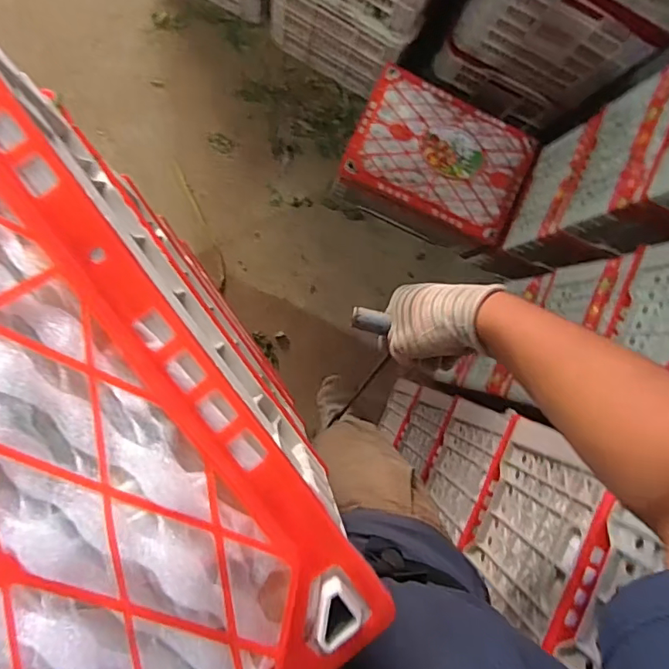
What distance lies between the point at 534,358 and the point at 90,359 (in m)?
0.279

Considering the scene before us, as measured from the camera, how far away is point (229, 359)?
425mm

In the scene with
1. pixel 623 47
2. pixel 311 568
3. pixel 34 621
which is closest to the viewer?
pixel 34 621

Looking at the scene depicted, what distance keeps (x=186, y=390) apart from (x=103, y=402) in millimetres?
32

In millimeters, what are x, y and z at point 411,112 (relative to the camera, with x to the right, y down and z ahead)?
(182, -527, 1188)

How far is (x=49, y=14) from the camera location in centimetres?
132.5

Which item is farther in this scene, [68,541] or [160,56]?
[160,56]

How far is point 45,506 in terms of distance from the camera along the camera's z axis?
0.606 ft

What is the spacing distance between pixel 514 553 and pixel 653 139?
0.699 meters

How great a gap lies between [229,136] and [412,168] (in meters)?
0.546

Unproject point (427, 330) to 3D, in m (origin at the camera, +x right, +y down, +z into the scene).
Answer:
(0.078, -0.004, 0.418)

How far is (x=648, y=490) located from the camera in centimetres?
29.5

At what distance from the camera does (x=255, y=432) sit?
0.218 m

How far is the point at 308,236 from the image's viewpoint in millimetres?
1402

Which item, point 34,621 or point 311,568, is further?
point 311,568

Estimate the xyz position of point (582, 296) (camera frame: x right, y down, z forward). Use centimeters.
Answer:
(45.0, -7.0, 91.0)

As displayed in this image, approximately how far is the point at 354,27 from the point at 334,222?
47.4 cm

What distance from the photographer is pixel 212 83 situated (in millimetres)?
1381

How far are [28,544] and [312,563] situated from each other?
0.112 metres

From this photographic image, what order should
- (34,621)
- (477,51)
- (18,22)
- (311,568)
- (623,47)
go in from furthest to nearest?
(18,22) → (477,51) → (623,47) → (311,568) → (34,621)

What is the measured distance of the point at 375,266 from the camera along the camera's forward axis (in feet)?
4.840

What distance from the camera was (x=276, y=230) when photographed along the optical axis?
54.91 inches

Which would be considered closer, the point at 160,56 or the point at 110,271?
the point at 110,271
